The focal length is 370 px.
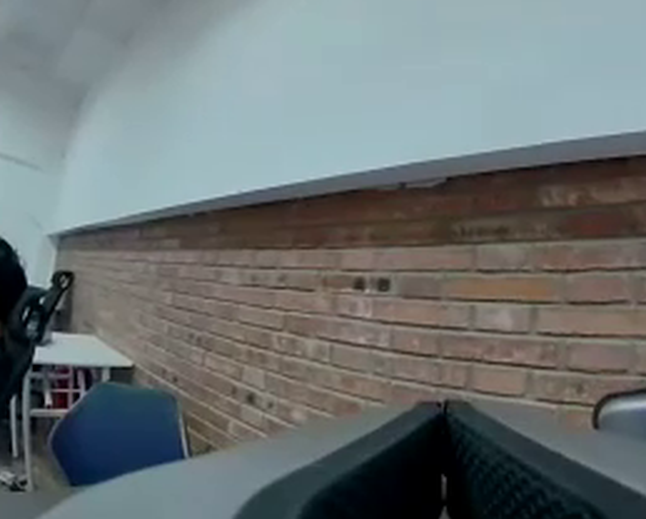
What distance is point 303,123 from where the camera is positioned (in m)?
0.975

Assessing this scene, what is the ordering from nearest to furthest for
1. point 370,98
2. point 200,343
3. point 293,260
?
point 370,98 → point 293,260 → point 200,343

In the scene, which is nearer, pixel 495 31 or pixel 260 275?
pixel 495 31

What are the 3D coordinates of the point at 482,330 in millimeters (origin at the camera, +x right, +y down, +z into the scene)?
(305, 147, 692)

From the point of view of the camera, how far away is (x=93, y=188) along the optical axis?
103.12 inches

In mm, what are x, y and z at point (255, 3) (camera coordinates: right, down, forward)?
(-330, -1023, 1390)

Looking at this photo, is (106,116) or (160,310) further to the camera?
(106,116)

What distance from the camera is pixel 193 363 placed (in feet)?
4.868

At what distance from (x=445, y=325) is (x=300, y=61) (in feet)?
2.790

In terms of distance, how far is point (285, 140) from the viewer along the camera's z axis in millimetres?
1014

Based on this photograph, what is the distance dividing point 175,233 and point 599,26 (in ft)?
5.747

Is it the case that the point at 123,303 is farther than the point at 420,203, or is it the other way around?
the point at 123,303

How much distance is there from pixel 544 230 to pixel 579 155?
6.37 inches

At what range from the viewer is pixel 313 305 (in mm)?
1040

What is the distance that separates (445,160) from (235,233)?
89.4cm

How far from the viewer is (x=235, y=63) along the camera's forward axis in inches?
53.36

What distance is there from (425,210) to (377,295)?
0.230 metres

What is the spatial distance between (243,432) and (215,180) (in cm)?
80.2

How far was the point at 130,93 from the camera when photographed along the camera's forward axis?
245.7 centimetres

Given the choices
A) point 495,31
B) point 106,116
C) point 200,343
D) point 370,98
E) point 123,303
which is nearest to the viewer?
point 495,31

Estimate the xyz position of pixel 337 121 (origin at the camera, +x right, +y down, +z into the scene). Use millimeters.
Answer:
(26, -330, 877)

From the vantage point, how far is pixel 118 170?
2181mm

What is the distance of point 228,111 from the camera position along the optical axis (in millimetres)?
1300
